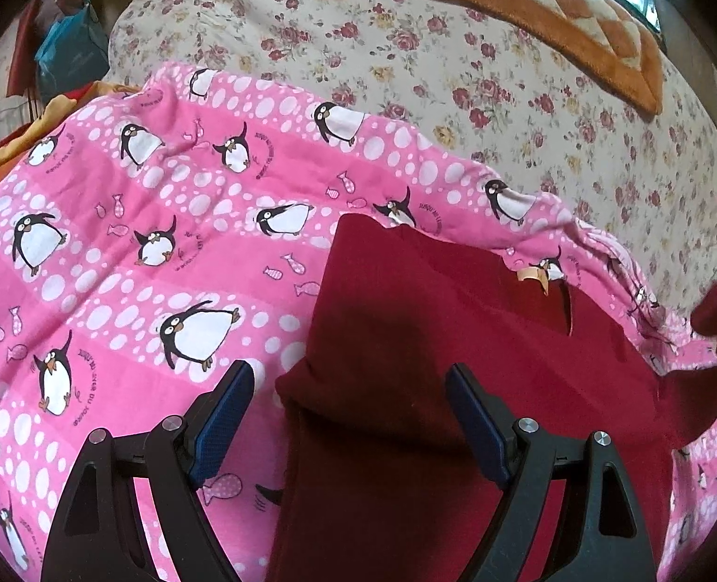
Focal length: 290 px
From the camera, how far is the spot at pixel (255, 522) (m)?
0.092 m
From the camera, how far is the spot at pixel (298, 420) (m)?
0.127 m
From the camera, how far is the spot at pixel (372, 408) (m)?
0.127 m
From the camera, how far is the spot at pixel (330, 56) (m)?
0.261 m
From the camera, how far is the spot at pixel (189, 321) (m)?
0.158 m
From the camera, how far is the spot at pixel (556, 428) (m)?
0.143 m
